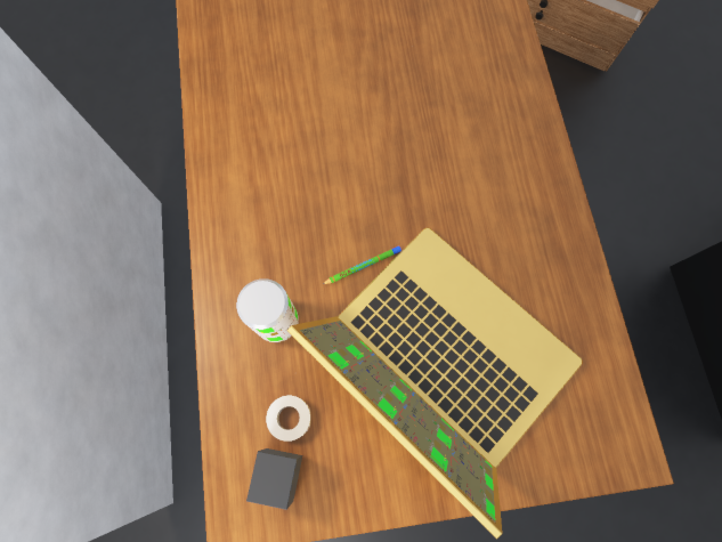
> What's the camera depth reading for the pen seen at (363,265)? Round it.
0.76 m
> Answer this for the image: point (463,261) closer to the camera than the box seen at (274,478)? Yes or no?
no
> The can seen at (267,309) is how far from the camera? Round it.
0.63 m
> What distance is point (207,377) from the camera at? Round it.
0.72 m
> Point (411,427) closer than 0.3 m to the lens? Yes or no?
no
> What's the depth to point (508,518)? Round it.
1.46 m
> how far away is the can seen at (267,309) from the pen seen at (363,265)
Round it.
0.19 m
